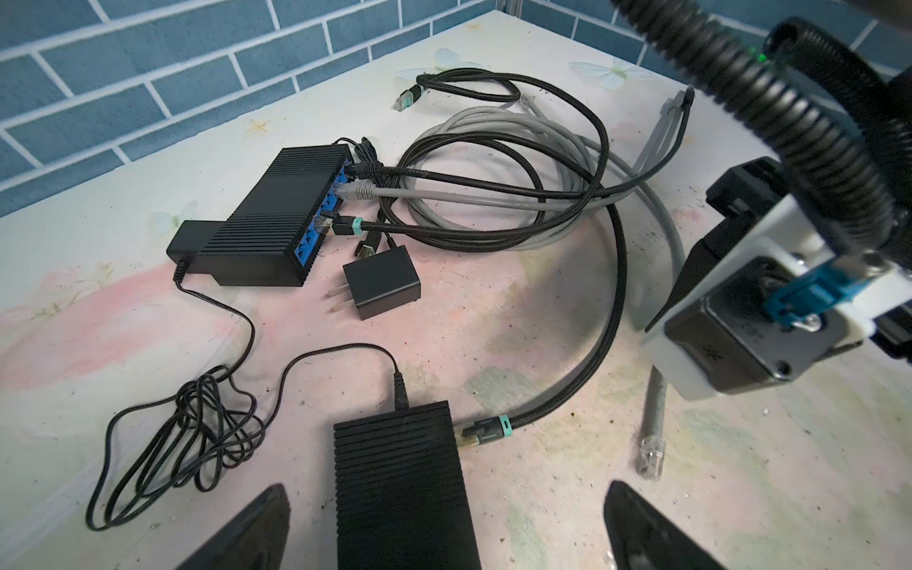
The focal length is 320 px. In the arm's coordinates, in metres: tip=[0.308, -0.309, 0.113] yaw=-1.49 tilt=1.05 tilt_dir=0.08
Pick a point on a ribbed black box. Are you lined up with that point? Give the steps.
Ribbed black box: pixel (399, 483)
Going straight down, the gripper lands at: (439, 514)
Gap right in the picture: about -0.021 m
Gap up in the picture: about 0.014 m
Picture right, in the arm's axes = (cos(yaw), sin(yaw)) = (cos(-1.49), sin(-1.49)) = (0.081, -0.997)
Picture up, in the arm's axes = (-sin(yaw), cos(yaw)) = (0.997, 0.081)
Move = gap right * picture right + gap up * picture up = -0.021 * (0.081, -0.997) + 0.014 * (0.997, 0.081) = (0.012, 0.022) m
Goal = tip + move = (0.308, -0.309) + (0.012, 0.022) = (0.320, -0.287) m
Distance to move = sqrt(0.012^2 + 0.022^2) = 0.025 m
Lined up (within 0.02 m)? 0.025 >= 0.02, so no
